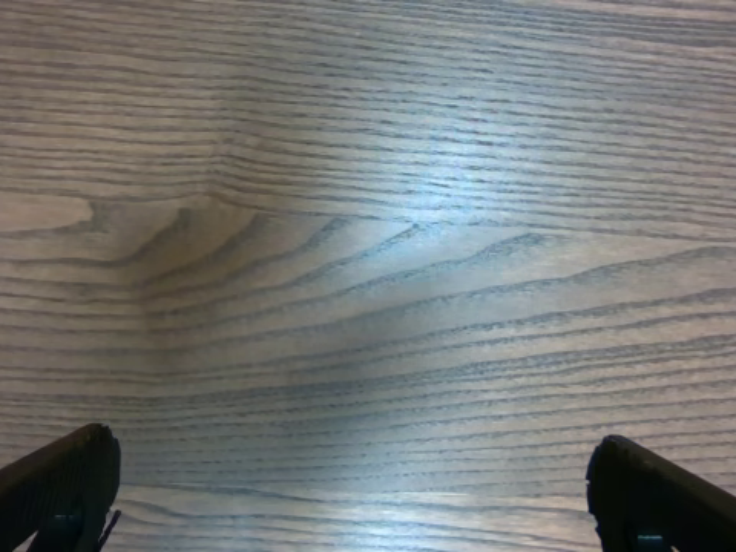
Point to the bare wooden table, then give the depth in millimetres.

(371, 230), 207 mm

What's the depth of the point at (494, 49) in this frame (millimetres)? Digits only.

202

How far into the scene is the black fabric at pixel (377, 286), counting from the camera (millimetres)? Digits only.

Can't see any black fabric.

